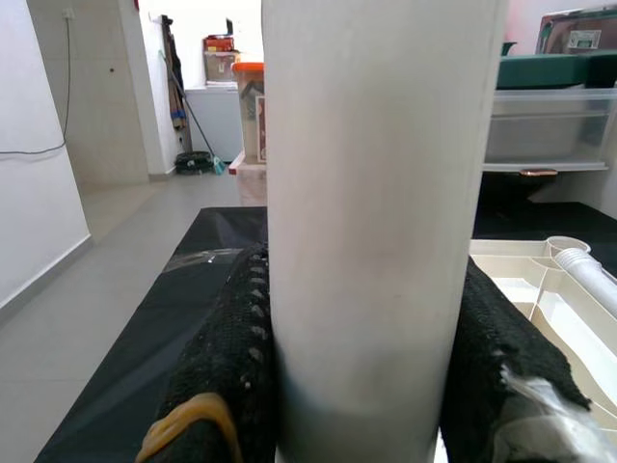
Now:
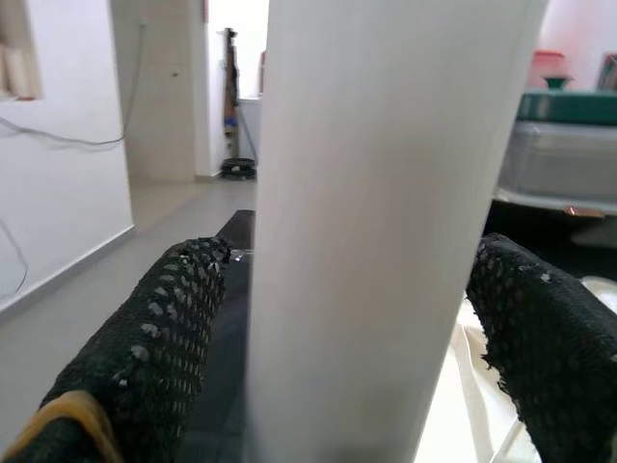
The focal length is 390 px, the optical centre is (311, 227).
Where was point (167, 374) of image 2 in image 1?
on the gripper
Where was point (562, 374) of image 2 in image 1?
on the gripper
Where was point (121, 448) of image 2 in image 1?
on the gripper
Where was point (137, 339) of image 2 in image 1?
on the gripper
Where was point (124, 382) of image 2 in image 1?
on the gripper
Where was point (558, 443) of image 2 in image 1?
on the gripper
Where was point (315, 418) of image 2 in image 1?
out of view
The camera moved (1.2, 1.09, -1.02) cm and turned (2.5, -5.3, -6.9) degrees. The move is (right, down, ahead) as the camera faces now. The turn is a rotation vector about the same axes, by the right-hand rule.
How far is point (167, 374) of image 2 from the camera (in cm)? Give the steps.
Match in image 1: it moves with the camera, so can't triangulate
Depth by eye ≈ 6.2 cm
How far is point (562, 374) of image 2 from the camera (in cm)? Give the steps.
Match in image 1: it moves with the camera, so can't triangulate
Depth by eye ≈ 6.3 cm
